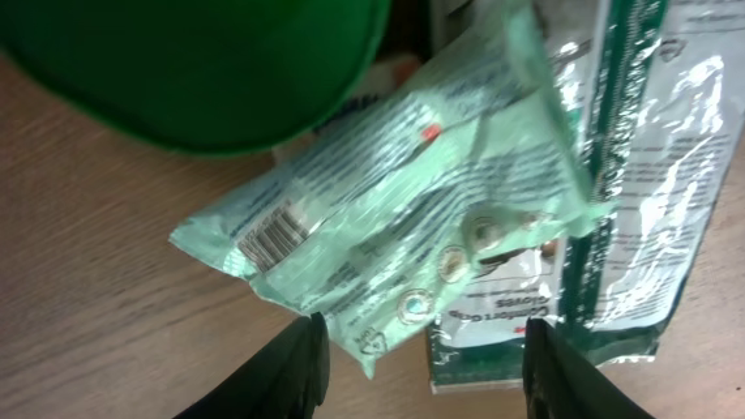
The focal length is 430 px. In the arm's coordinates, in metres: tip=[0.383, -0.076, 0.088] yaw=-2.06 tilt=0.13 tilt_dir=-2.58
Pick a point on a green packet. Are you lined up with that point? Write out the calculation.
Green packet: pixel (367, 253)
Spot straight below the gripper: (398, 236)
Gap right in the picture: about -0.010 m
Gap up in the picture: about -0.007 m
Picture right, in the arm's axes = (cos(yaw), sin(yaw)) = (cos(-2.06), sin(-2.06)) = (-0.470, -0.883)
Picture up, in the arm's axes = (-sin(yaw), cos(yaw)) = (0.883, -0.470)
Move = gap right * picture right + gap up * picture up = -0.010 * (-0.470, -0.883) + (-0.007) * (0.883, -0.470) = (-0.001, 0.012) m
Goal = tip + move = (0.383, -0.076) + (-0.001, 0.012) = (0.382, -0.064) m
Distance to move = sqrt((-0.001)^2 + 0.012^2) = 0.012 m
Lined up (within 0.02 m)? 0.012 < 0.02, so yes
